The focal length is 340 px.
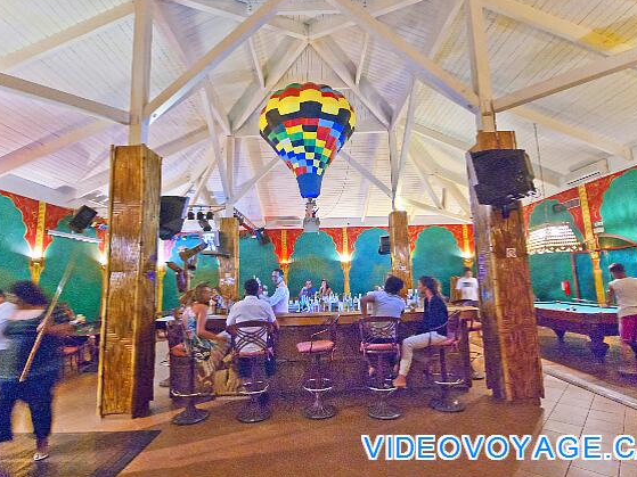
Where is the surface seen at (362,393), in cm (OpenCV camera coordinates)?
(53, 184, 402)

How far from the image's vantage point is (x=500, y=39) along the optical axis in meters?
5.30

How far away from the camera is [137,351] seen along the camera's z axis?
3481mm

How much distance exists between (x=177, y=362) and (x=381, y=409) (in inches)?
97.4

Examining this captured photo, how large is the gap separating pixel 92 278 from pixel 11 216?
11.3 ft

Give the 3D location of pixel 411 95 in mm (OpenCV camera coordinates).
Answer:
(1736, -2671, 6294)

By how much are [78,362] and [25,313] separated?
3.69 m

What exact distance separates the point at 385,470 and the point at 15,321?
306 centimetres

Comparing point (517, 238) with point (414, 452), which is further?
point (517, 238)

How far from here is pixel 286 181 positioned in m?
11.2

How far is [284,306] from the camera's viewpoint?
5234mm

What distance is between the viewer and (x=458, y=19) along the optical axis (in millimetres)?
5259

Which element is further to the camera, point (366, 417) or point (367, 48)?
point (367, 48)

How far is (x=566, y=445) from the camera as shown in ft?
8.65

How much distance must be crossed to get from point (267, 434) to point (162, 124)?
7047mm

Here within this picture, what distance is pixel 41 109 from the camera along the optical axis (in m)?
5.77

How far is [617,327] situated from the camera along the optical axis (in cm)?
478

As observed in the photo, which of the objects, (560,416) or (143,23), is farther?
(143,23)

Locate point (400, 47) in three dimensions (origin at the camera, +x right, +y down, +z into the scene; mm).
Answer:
(1008, -2356, 4161)

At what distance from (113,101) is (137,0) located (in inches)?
103

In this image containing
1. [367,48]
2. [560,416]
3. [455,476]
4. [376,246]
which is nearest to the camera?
[455,476]

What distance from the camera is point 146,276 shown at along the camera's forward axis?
3712mm

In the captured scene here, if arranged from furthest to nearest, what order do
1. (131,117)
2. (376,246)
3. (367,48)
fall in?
1. (376,246)
2. (367,48)
3. (131,117)
